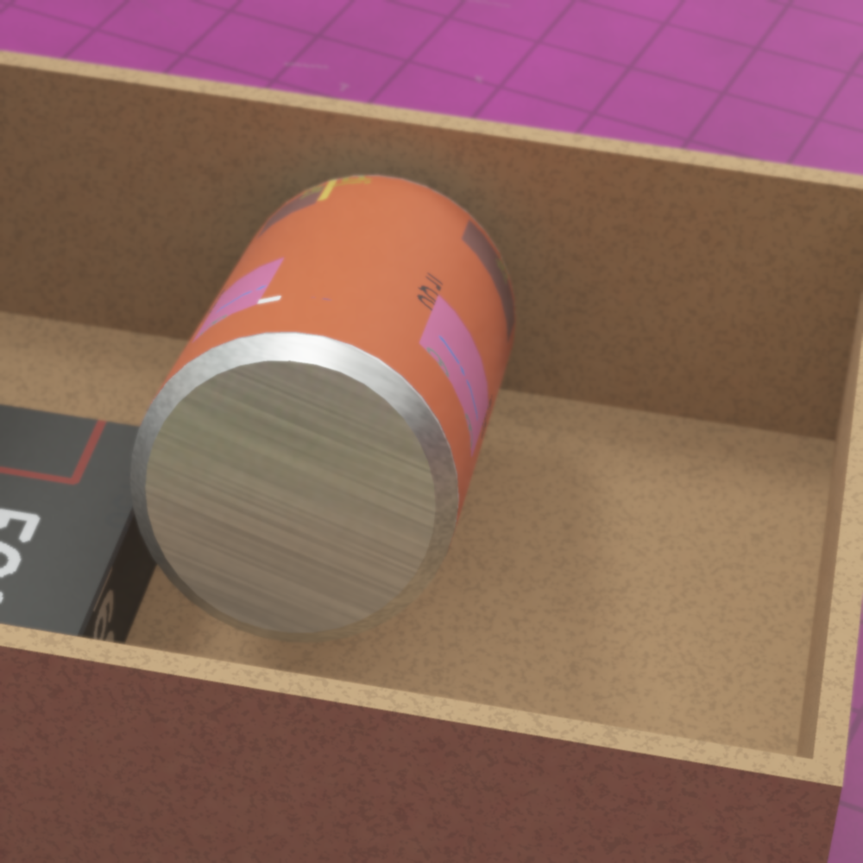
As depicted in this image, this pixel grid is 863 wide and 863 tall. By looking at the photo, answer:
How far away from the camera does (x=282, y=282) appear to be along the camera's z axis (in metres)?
0.61

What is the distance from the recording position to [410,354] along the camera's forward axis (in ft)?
1.94

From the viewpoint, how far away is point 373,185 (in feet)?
2.21

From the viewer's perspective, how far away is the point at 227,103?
0.69 meters

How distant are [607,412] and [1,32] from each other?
0.24 meters

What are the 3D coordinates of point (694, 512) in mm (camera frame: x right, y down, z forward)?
(61, 19, 693)

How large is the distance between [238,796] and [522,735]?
5.8 centimetres

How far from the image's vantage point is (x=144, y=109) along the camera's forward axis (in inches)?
27.42

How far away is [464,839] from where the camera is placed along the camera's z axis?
1.790 feet

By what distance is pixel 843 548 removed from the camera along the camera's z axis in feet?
1.88

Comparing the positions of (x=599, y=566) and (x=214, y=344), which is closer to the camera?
(x=214, y=344)

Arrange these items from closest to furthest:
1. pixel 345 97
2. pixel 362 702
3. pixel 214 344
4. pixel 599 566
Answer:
pixel 362 702 < pixel 214 344 < pixel 599 566 < pixel 345 97

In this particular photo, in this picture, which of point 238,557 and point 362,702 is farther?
point 238,557

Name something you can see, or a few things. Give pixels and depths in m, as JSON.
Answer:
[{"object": "can", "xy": [328, 412], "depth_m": 0.578}]

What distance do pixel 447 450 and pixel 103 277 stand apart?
0.17 meters

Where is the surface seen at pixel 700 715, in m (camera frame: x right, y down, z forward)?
(0.058, 0.061, 0.639)

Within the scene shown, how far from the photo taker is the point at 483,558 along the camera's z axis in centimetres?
67.6

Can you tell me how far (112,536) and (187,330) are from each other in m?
0.12
